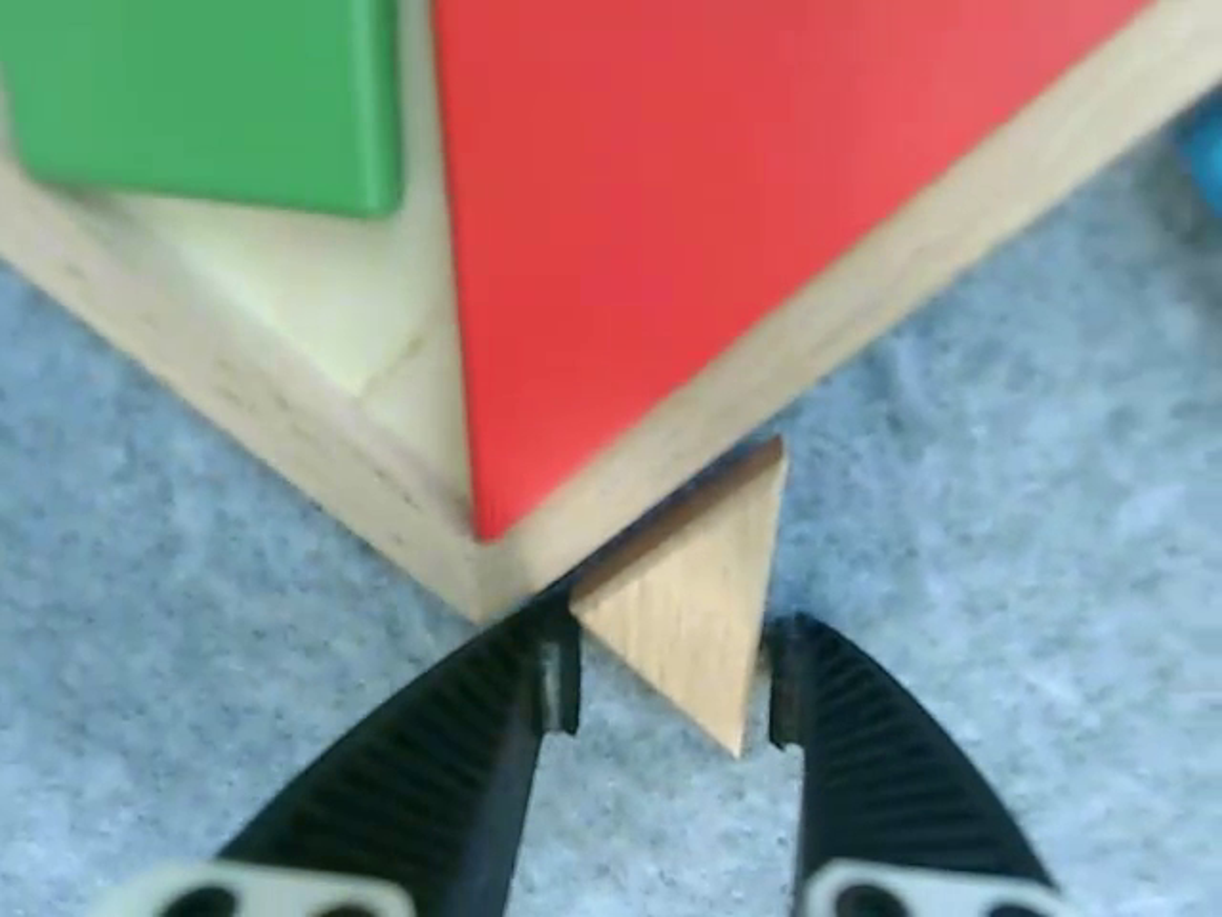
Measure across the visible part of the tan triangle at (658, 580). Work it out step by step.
Physical size ~ 2.2 cm
Edge pixels: (593, 570), (764, 597)
Apparent size = sqrt((764 - 593)**2 + (597 - 570)**2) = 173 px
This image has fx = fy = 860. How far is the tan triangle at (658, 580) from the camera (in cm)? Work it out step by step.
Depth = focal length * physical size / apparent size = 860 * 2.2 / 173 = 10.9 cm
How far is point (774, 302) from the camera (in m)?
0.084
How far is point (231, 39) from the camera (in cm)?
7.4
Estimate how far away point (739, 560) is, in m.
0.100
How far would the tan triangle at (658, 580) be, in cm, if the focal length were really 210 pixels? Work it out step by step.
Depth = focal length * physical size / apparent size = 210 * 2.2 / 173 = 2.7 cm
